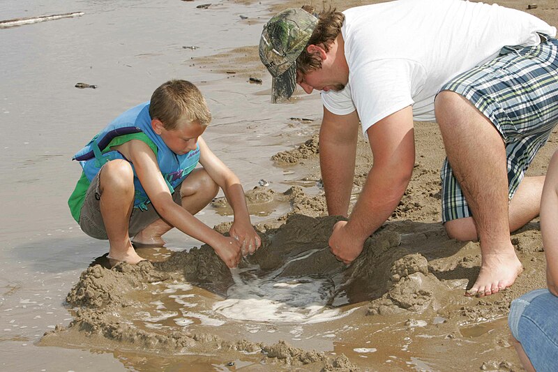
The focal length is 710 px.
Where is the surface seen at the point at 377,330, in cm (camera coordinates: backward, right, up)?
(-269, 37, -54)

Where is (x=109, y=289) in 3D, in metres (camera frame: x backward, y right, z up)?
(-3.12, -0.74, -0.45)

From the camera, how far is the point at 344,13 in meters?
3.12

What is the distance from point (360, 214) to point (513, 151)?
83cm

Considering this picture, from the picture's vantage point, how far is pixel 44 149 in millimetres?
5320

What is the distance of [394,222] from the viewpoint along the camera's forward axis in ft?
12.0

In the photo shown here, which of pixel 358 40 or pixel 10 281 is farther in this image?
pixel 10 281

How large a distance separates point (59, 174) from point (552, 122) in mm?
3161

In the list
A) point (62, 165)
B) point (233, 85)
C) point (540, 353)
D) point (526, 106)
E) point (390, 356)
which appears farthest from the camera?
point (233, 85)

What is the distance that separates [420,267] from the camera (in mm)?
2914

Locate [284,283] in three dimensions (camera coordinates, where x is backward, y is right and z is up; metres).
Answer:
(-3.34, 0.02, -0.46)

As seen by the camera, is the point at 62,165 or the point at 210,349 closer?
the point at 210,349

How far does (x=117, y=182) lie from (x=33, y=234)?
85 centimetres

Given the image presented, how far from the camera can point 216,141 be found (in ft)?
17.8

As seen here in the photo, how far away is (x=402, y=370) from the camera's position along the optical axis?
7.86 ft

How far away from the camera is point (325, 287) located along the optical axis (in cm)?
327

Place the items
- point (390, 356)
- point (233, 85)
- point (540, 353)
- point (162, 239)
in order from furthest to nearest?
point (233, 85) → point (162, 239) → point (390, 356) → point (540, 353)

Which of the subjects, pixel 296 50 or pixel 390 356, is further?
pixel 296 50

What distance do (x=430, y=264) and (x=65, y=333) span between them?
1.55 m

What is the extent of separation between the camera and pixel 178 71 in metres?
7.90

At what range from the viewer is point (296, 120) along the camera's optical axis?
5.85 m

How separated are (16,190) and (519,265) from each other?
10.3ft

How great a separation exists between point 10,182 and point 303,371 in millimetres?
2999
